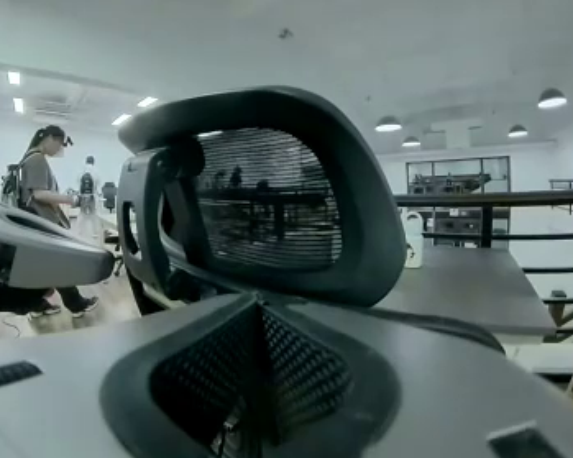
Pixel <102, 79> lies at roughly 172.0 centimeters from the camera.
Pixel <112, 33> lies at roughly 161.3 centimeters from the camera.
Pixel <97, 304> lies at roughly 190.1 centimeters from the camera.
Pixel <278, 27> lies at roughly 265.8 centimeters from the camera.
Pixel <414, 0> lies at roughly 212.8 centimeters from the camera.
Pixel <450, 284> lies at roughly 79.7 centimeters from the camera.
